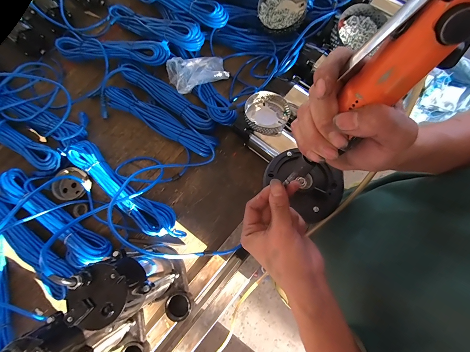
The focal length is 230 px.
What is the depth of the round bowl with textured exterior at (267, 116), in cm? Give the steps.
Edge pixels: (244, 113), (290, 113)
Physical size ≈ 11.3 cm
Size in the image = 290 − 244 = 46 px
Distance = focal length × physical size ÷ size in the image = 230 × 11.3 ÷ 46 = 56.5 cm
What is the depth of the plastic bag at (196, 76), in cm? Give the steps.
Edge pixels: (169, 80), (223, 60)
Physical size ≈ 15.7 cm
Size in the image = √((223 − 169)² + (80 − 60)²) = 58 px
Distance = focal length × physical size ÷ size in the image = 230 × 15.7 ÷ 58 = 62.3 cm
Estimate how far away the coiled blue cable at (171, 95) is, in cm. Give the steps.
Edge pixels: (123, 66), (213, 128)
Physical size ≈ 30.3 cm
Size in the image = √((213 − 123)² + (128 − 66)²) = 109 px
Distance = focal length × physical size ÷ size in the image = 230 × 30.3 ÷ 109 = 63.9 cm
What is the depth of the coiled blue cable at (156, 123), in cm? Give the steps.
Edge pixels: (104, 90), (214, 151)
Physical size ≈ 34.6 cm
Size in the image = √((214 − 104)² + (151 − 90)²) = 126 px
Distance = focal length × physical size ÷ size in the image = 230 × 34.6 ÷ 126 = 63.2 cm
